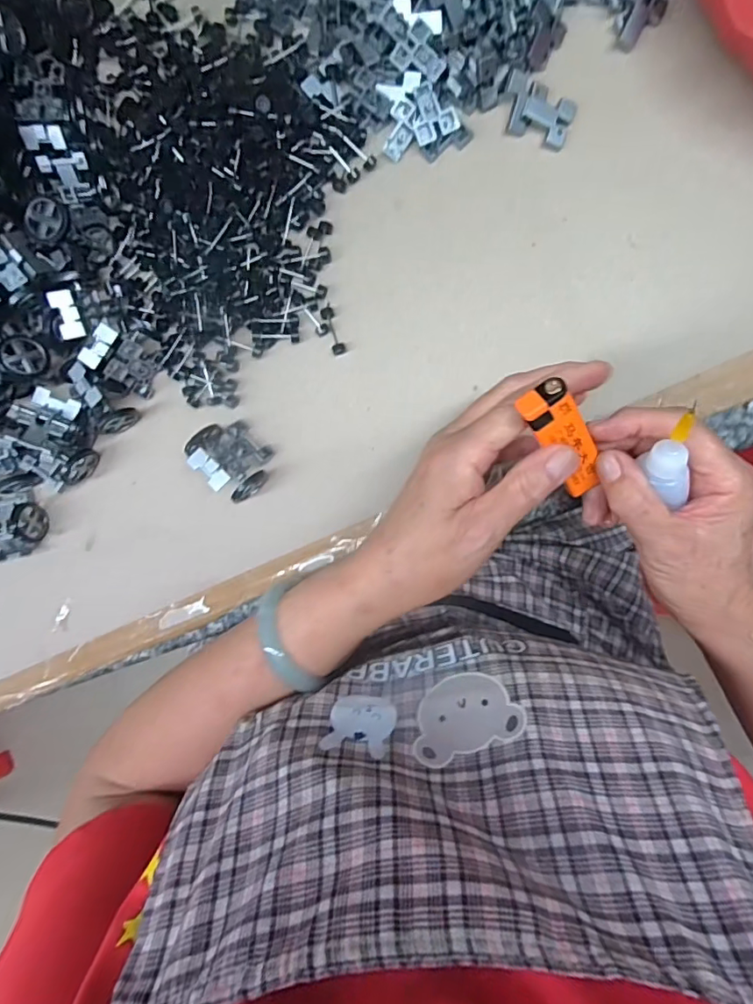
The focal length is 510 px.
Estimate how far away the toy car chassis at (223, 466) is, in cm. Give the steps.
Endpoints: (200, 430), (261, 488)
Physical size ≈ 5.5 cm
Apparent size = √((261 − 200)² + (488 − 430)²) = 84 px
Distance = focal length × physical size ÷ apparent size = 510 × 5.5 ÷ 84 = 33.4 cm
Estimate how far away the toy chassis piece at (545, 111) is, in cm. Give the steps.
Endpoints: (508, 88), (576, 113)
Physical size ≈ 4.4 cm
Apparent size = √((576 − 508)² + (113 − 88)²) = 72 px
Distance = focal length × physical size ÷ apparent size = 510 × 4.4 ÷ 72 = 31.2 cm
